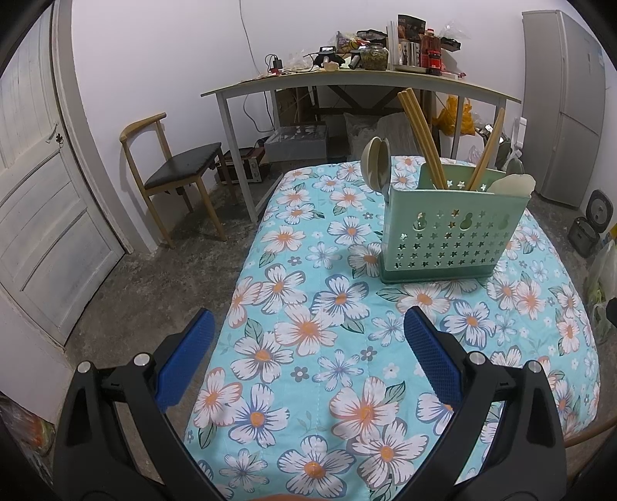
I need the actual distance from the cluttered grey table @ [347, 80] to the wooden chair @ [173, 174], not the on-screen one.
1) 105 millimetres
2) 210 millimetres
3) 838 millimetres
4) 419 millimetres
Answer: 3)
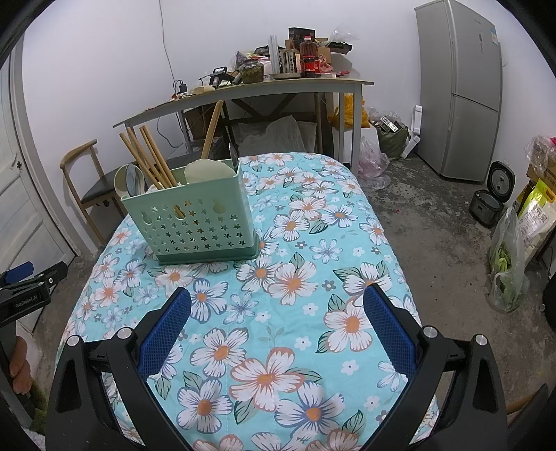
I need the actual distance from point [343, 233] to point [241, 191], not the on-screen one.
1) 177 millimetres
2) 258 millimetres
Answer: 1)
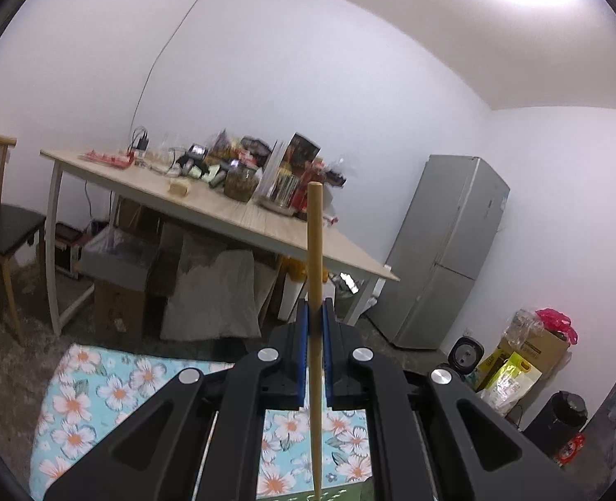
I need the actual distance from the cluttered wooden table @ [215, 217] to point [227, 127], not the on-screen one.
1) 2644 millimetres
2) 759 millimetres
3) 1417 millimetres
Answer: 3)
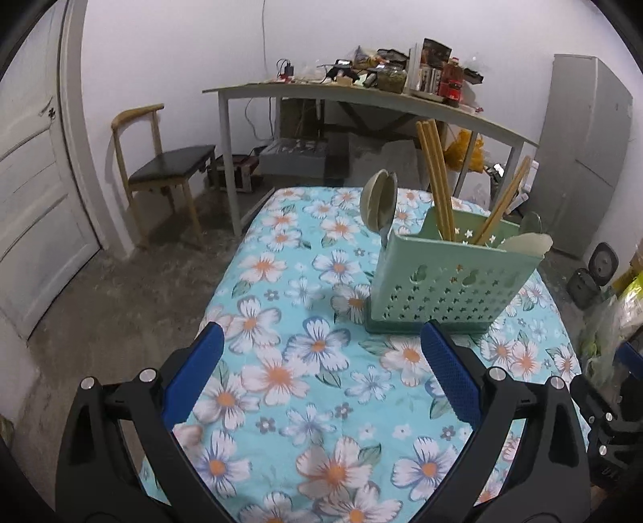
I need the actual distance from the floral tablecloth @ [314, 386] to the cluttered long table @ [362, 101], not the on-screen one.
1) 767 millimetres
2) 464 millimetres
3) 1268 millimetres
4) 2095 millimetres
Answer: 1)
